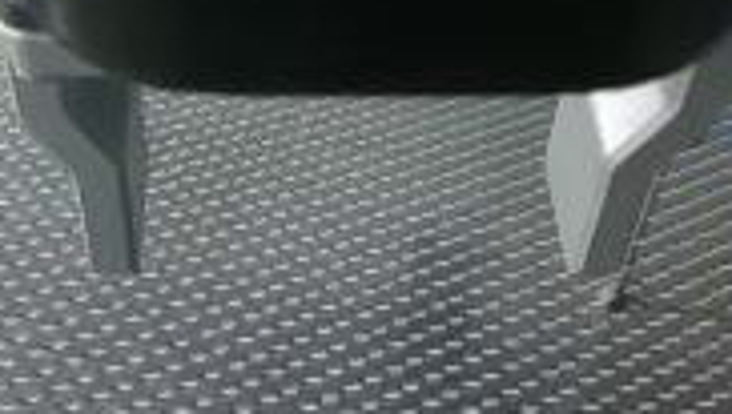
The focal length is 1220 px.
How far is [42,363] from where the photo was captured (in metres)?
0.593

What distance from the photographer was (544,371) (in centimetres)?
65.2

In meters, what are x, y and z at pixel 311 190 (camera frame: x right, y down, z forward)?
(-0.034, -0.010, 0.759)

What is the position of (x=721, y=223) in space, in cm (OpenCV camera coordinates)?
(22.5, 1.0, 80.1)

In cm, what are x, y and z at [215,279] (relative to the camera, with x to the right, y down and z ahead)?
(-8.3, 4.0, 67.2)

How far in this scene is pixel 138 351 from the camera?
0.612m

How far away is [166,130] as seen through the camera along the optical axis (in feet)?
2.602

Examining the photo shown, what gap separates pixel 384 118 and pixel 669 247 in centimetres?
20.8

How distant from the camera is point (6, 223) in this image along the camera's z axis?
0.683m

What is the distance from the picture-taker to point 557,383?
0.646m

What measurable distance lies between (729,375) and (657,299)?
65mm

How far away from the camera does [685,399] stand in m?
0.652

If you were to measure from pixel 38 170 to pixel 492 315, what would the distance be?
0.286 metres

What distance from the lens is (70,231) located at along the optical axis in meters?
0.685

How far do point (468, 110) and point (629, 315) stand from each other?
225 millimetres

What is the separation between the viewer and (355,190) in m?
0.766
